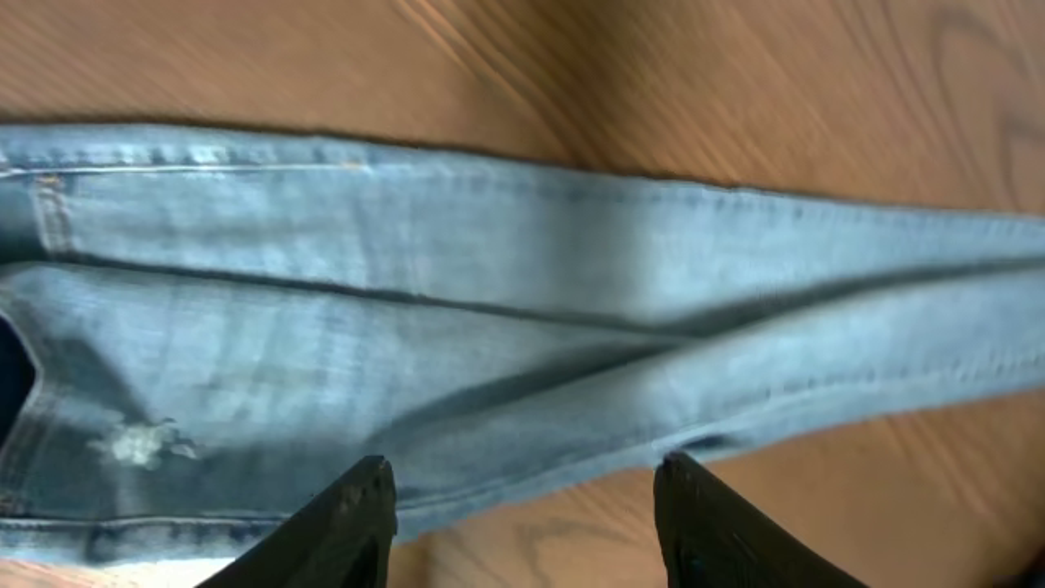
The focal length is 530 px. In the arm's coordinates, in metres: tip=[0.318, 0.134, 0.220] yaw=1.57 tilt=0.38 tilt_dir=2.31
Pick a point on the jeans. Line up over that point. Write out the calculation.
Jeans: at (299, 302)
Going straight down, the gripper lands at: (412, 275)
Error right in the image ≈ -0.063 m
Error up in the image ≈ -0.013 m
Image right, in the arm's axes = (cos(yaw), sin(yaw)) = (cos(1.57), sin(1.57)) = (0.001, 1.000)
Image up, in the arm's axes = (-sin(yaw), cos(yaw)) = (-1.000, 0.001)
Move = error right × image right + error up × image up = -0.063 × (0.001, 1.000) + (-0.013) × (-1.000, 0.001) = (0.013, -0.063) m
New position = tip + move = (0.318, 0.134) + (0.013, -0.063) = (0.331, 0.071) m
Distance to move = √(0.013² + (-0.063)²) = 0.064 m
Lined up before moving (within 0.02 m)? 0.064 ≥ 0.02, so no
